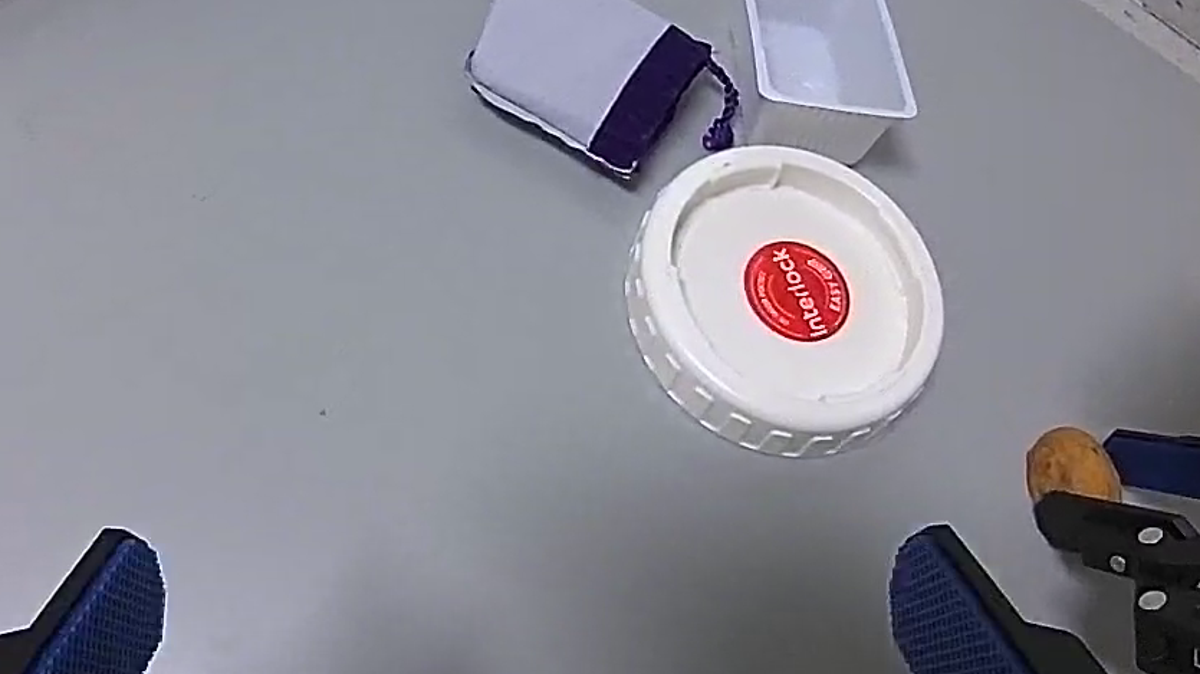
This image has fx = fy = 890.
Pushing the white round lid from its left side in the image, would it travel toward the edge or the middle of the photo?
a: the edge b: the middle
a
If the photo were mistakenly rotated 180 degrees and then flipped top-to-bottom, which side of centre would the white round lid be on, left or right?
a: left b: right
a
